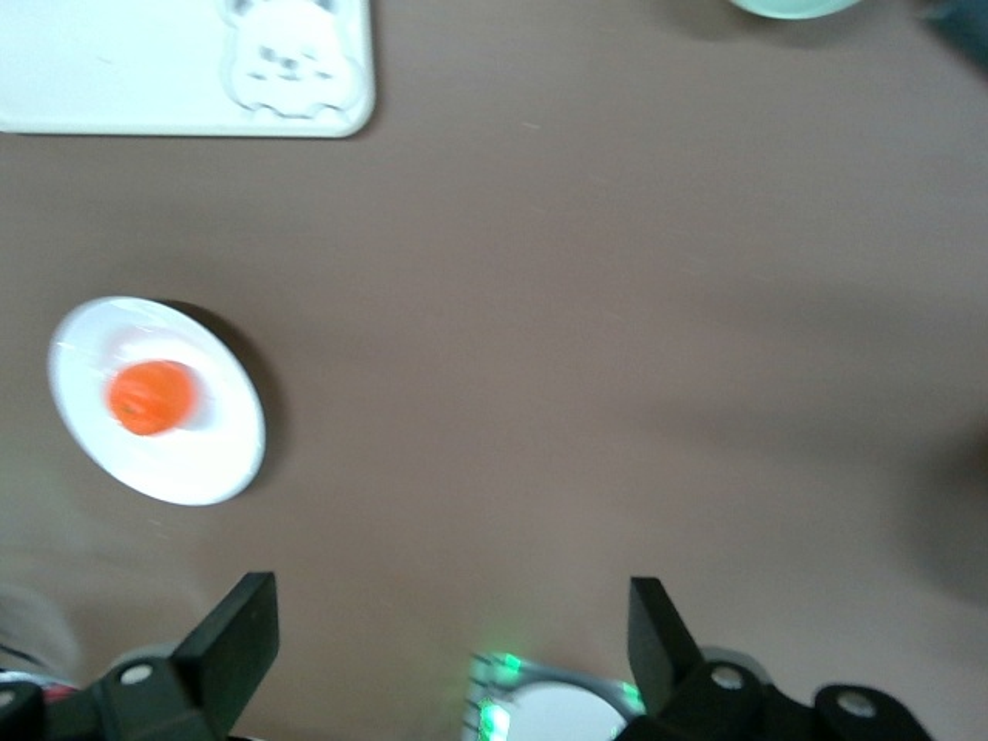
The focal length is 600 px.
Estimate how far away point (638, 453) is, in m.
0.547
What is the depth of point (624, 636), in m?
0.629
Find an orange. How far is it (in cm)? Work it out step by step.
Location: (148, 395)
Endpoints: (139, 362), (167, 431)
Apparent span = √((167 − 139)² + (431 − 362)²) = 74 px
Actual span ≈ 7.0 cm
Depth = focal length × actual span ÷ apparent span = 600 × 7.0 ÷ 74 = 56.8 cm
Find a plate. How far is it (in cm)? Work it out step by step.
Location: (209, 465)
Endpoints: (70, 314), (245, 489)
Apparent span = √((245 − 70)² + (489 − 314)²) = 247 px
Actual span ≈ 23.3 cm
Depth = focal length × actual span ÷ apparent span = 600 × 23.3 ÷ 247 = 56.6 cm
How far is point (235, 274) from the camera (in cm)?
55.4
